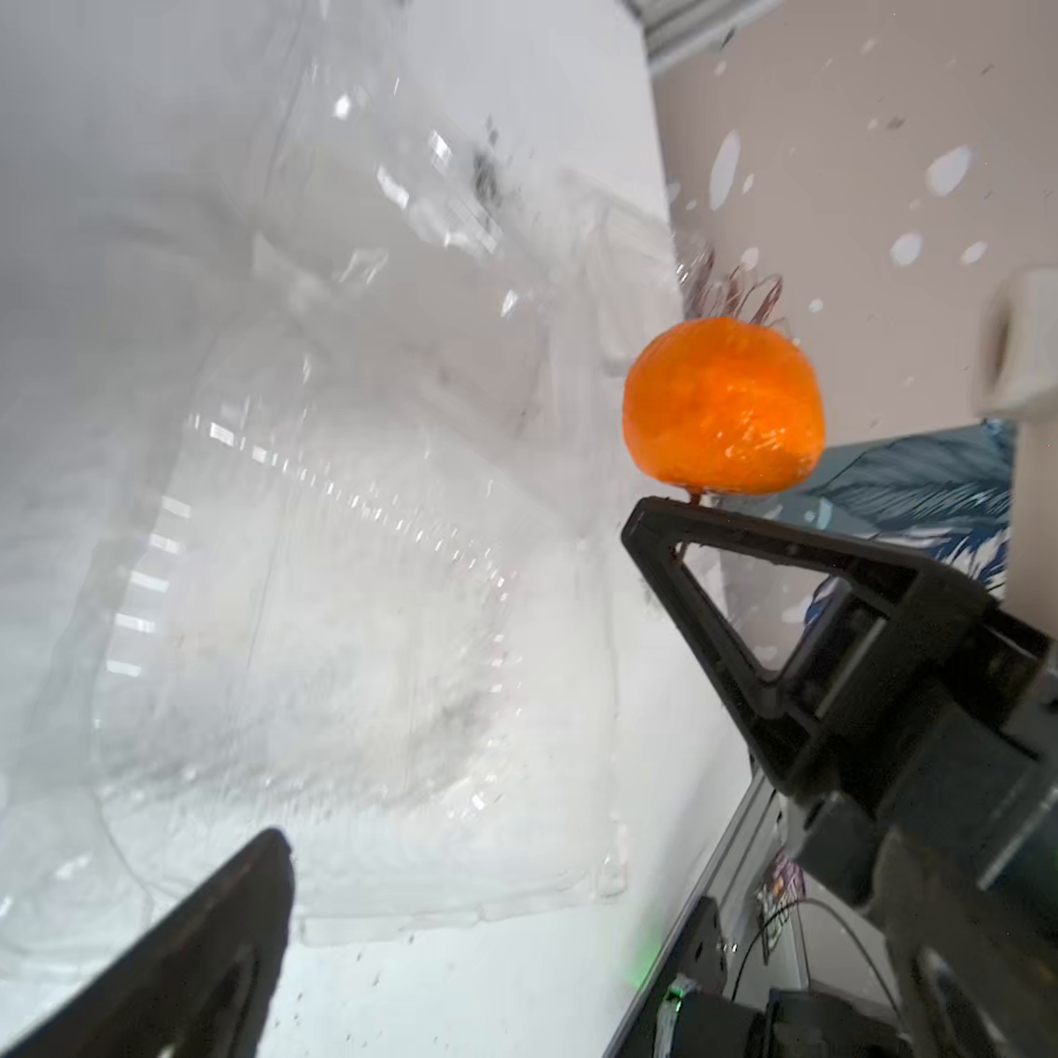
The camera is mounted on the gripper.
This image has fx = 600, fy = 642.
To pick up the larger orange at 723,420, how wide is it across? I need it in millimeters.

About 52 millimeters.

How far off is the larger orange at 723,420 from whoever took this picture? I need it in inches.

About 5.8 inches.

